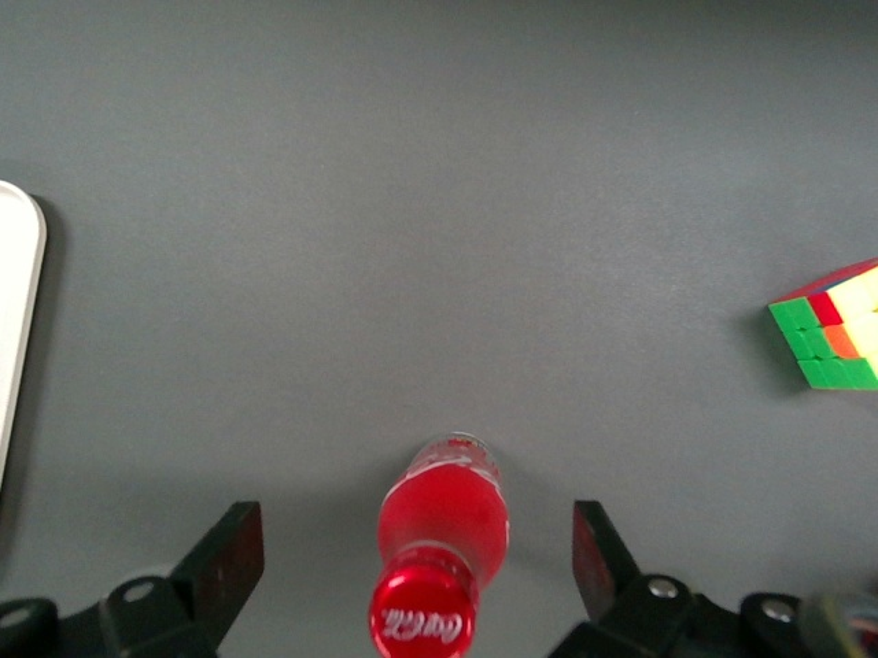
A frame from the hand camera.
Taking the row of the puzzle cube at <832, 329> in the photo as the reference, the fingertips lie below it.
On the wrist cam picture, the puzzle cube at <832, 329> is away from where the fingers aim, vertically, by 0.038 m up.
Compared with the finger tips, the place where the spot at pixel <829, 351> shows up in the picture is higher.
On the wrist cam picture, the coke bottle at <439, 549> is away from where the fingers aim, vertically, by 0.009 m down.
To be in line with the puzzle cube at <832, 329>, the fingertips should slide 0.210 m right.
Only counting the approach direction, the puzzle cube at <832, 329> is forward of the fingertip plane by 0.124 m.
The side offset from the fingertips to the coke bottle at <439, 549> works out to 0.008 m right.
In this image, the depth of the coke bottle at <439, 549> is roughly 0.152 m.
